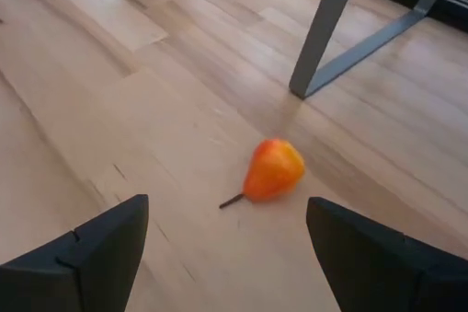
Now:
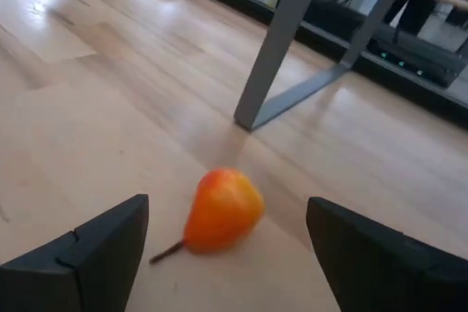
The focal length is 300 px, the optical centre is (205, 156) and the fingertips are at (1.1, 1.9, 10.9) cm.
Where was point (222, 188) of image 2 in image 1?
[271, 154]
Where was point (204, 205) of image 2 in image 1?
[257, 167]
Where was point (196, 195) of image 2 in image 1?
[252, 159]
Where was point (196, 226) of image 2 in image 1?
[251, 183]
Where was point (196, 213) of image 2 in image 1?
[251, 173]
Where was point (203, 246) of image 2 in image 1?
[257, 197]
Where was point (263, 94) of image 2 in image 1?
[315, 62]
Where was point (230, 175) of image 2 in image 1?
[278, 144]
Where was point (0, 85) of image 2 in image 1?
[101, 75]
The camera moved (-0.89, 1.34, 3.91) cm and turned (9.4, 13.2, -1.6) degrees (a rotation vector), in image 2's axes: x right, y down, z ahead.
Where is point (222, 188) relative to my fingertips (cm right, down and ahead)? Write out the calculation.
Same point in image 1: (271, 154)
Lens distortion: small
Without the rotation = (271, 154) rotated by (-9.4, -13.2, 1.6) degrees = (200, 204)
Disparity in x = 200 - 222 = -22 px
Pixels from centre = 200 - 205 = -5 px
Depth = (focal length × move right - pixels from centre × move ahead) / disparity = (300 × (-0.89) - (-5) × 3.91) / (-22) = (-267 - (-19.55)) / (-22) = -247.45 / (-22) = 11.2 cm
Right of the camera = (x - centre x) × depth / focal length = (222 - 205) × 11.2 / 300 = 0.6 cm
Down from the camera = (y - centre y) × depth / focal length = (188 - 156) × 11.2 / 300 = 1.2 cm
Offset = (right, down, depth) - fingertips = (0.6, 1.2, 11.2) - (1.1, 1.9, 10.9) = (-0.5, -0.7, 0.3) cm
Between the fingers? yes
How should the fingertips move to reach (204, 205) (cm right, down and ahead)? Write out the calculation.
Same point in image 1: (257, 167)
Lens distortion: small
Without the rotation = (257, 167) rotated by (-9.4, -13.2, 1.6) degrees = (187, 217)
Disparity in x = 187 - 204 = -17 px
Pixels from centre = 187 - 205 = -18 px
Depth = (focal length × move right - pixels from centre × move ahead) / disparity = (300 × (-0.89) - (-18) × 3.91) / (-17) = (-267 - (-70.38)) / (-17) = -196.62 / (-17) = 11.6 cm
Right of the camera = (x - centre x) × depth / focal length = (204 - 205) × 11.6 / 300 = 0.0 cm
Down from the camera = (y - centre y) × depth / focal length = (205 - 156) × 11.6 / 300 = 1.9 cm
Offset = (right, down, depth) - fingertips = (0.0, 1.9, 11.6) - (1.1, 1.9, 10.9) = (-1.1, 0.0, 0.7) cm
Between the fingers? maybe
